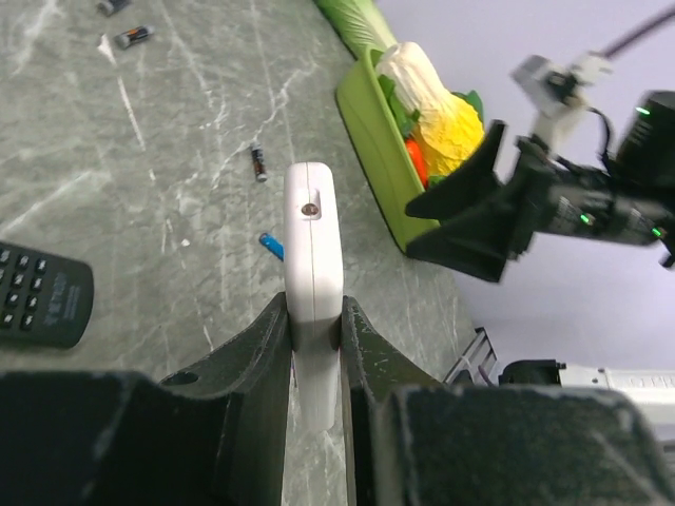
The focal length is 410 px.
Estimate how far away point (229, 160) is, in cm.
38.7
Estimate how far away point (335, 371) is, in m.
0.082
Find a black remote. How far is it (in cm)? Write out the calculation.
Location: (45, 289)
Opposite edges: (37, 343), (48, 254)
Size in the image = √((48 − 37)² + (343 − 254)²) = 90 px
True size ≈ 4.5 cm
Depth = focal length × true size ÷ size in the image = 410 × 4.5 ÷ 90 = 20.5 cm
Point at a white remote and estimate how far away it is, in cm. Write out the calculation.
Location: (312, 250)
Opposite edges: (287, 298), (342, 295)
Size in the image = √((342 − 287)² + (298 − 295)²) = 55 px
True size ≈ 1.5 cm
Depth = focal length × true size ÷ size in the image = 410 × 1.5 ÷ 55 = 11.2 cm
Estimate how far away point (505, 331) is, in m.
0.813
